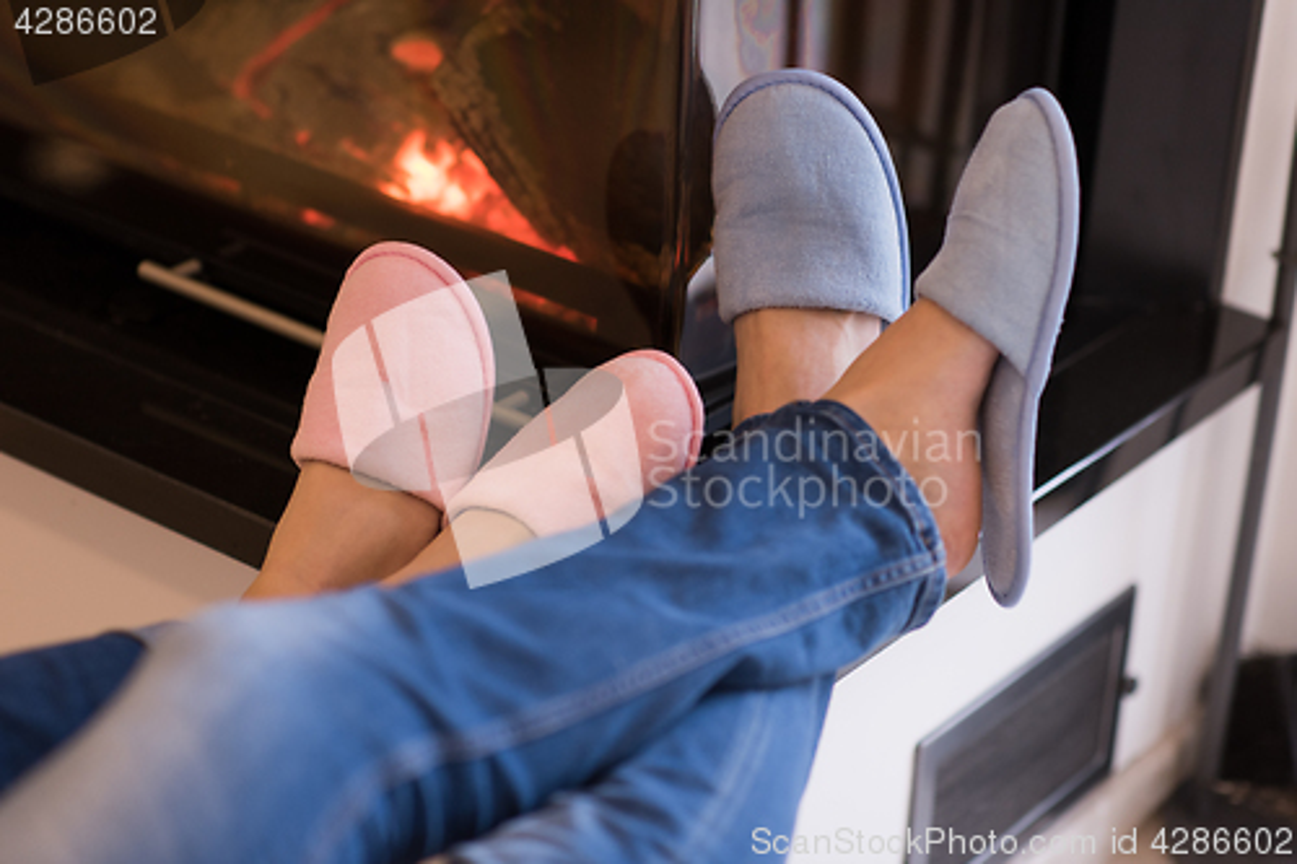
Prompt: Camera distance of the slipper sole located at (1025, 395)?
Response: 91.8 cm

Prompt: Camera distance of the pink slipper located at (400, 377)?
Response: 96.5 cm

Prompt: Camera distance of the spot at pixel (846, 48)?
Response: 110.2 cm

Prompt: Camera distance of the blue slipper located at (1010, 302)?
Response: 91.4 cm

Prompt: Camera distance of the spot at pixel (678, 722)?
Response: 76.2 cm

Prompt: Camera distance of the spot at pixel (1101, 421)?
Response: 118.2 cm

